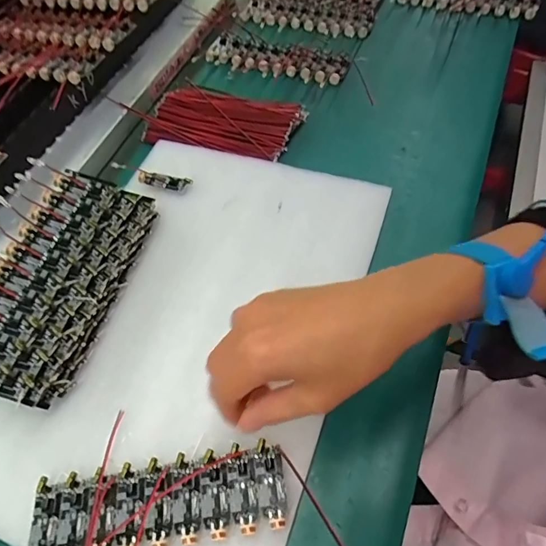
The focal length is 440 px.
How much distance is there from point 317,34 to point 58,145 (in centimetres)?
30.4

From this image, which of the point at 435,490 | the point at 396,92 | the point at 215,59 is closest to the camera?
the point at 435,490

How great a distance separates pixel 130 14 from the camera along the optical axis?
45.1 cm

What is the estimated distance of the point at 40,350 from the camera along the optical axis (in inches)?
10.60

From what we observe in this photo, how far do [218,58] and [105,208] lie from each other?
0.253m

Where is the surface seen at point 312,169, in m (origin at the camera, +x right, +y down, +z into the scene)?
(0.034, -0.090, 0.382)

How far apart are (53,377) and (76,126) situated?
0.259 m

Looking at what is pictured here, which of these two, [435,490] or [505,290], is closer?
[505,290]

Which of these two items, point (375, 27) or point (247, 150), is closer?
point (247, 150)

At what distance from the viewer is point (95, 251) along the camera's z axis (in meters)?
0.307

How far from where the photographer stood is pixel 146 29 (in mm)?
475

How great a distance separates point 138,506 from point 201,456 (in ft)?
0.137

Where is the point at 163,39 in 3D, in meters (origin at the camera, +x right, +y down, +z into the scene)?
(-0.123, -0.263, 0.497)

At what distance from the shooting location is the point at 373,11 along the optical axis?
52.2cm

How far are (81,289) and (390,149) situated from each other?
28.6 centimetres

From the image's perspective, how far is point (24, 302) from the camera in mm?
282

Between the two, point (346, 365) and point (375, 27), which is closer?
point (346, 365)

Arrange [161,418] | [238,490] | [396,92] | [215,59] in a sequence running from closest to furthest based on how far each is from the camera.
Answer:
[238,490], [161,418], [396,92], [215,59]

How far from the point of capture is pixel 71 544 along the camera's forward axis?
236 mm

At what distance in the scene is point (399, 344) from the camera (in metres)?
0.208

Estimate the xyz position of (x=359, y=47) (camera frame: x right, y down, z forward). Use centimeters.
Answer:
(9.4, -24.5, 48.0)

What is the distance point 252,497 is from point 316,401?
7.8cm

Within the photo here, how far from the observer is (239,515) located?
23.7cm
